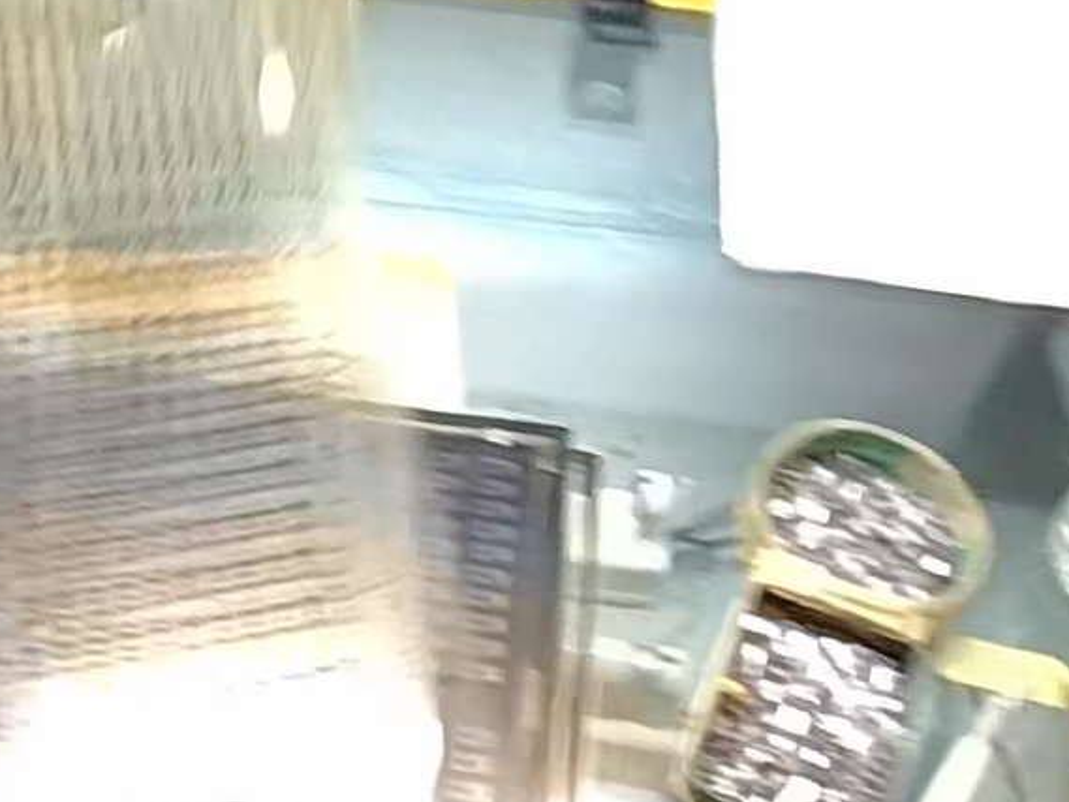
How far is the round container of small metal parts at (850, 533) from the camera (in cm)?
43.8
